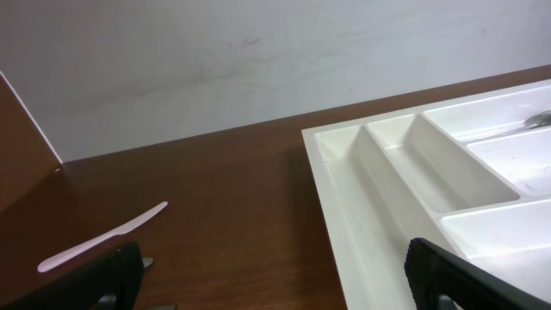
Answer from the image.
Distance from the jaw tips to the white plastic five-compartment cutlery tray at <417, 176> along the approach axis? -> Estimated 24.4 centimetres.
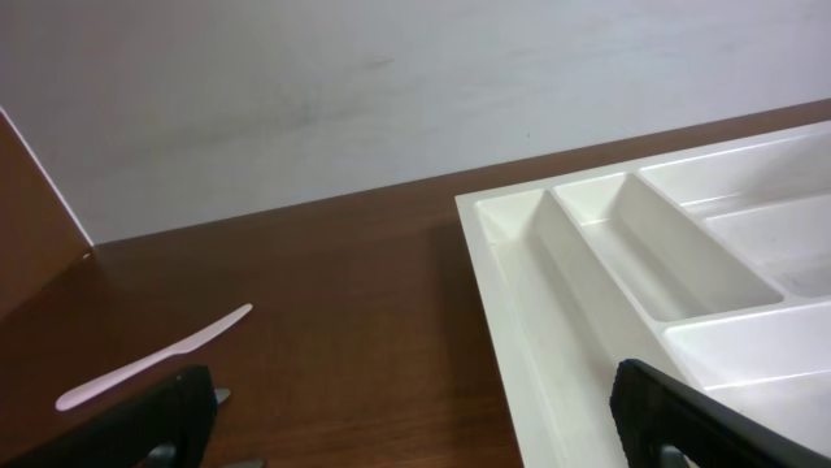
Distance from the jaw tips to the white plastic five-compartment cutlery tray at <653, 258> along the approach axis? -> Estimated 24.9 centimetres.
